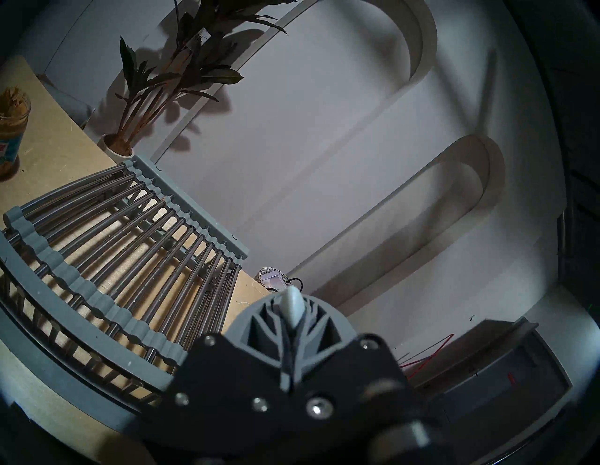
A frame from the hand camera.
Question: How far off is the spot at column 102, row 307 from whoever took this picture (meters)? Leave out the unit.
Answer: 0.15

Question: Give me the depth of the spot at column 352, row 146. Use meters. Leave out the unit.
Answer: 1.44

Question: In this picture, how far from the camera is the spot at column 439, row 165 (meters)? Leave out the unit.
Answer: 1.73

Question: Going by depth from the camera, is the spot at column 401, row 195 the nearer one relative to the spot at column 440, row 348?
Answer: Yes

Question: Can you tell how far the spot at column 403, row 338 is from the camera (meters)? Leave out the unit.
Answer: 2.34

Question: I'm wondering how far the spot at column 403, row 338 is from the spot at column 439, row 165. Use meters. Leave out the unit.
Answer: 1.80

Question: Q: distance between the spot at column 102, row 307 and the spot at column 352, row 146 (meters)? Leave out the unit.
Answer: 1.52

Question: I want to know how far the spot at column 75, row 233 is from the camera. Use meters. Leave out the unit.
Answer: 0.23

